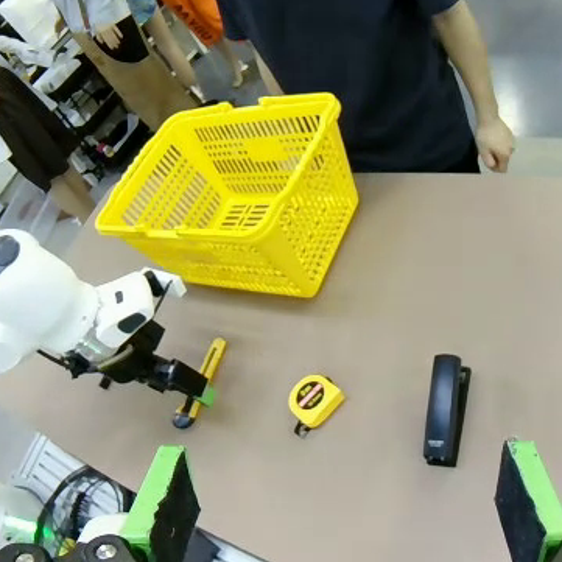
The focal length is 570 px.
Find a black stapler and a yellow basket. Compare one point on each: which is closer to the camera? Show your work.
Black stapler: at (444, 410), depth ≈ 57.4 cm
Yellow basket: at (238, 198), depth ≈ 100.2 cm
Compare the depths: 57.4 < 100.2
Closer: black stapler
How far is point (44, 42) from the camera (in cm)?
235.4
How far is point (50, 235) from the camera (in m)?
3.111
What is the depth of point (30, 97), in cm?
212.7
